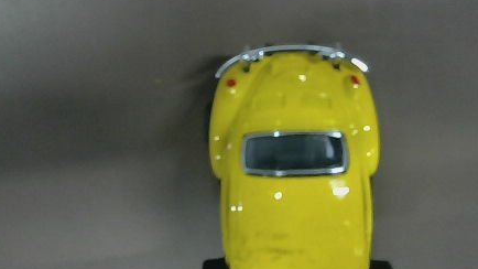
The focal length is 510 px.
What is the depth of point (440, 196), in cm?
16.0
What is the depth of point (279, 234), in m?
0.129
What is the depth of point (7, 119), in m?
0.163
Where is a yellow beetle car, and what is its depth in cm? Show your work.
Location: (294, 133)
Edge pixels: (221, 208), (371, 208)
Size in the image = 371 - 221 = 150 px
Actual size ≈ 3.9 cm
Depth = focal length × actual size / size in the image = 510 × 3.9 / 150 = 13.3 cm
